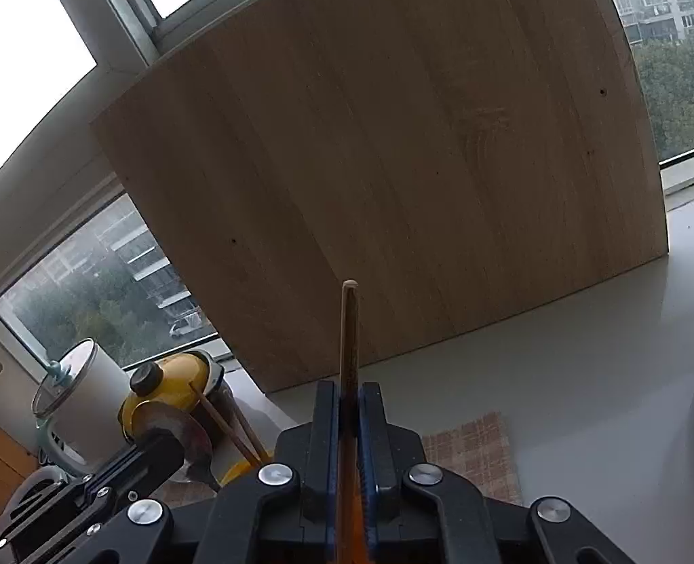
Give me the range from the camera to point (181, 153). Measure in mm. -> Roughly 394mm.
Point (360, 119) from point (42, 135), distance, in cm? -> ~42.1cm
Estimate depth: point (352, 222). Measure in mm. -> Close to 417mm.
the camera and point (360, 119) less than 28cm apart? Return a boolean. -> false
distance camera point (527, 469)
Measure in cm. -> Its depth is about 30.6cm.
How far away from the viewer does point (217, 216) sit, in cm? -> 42.6cm.
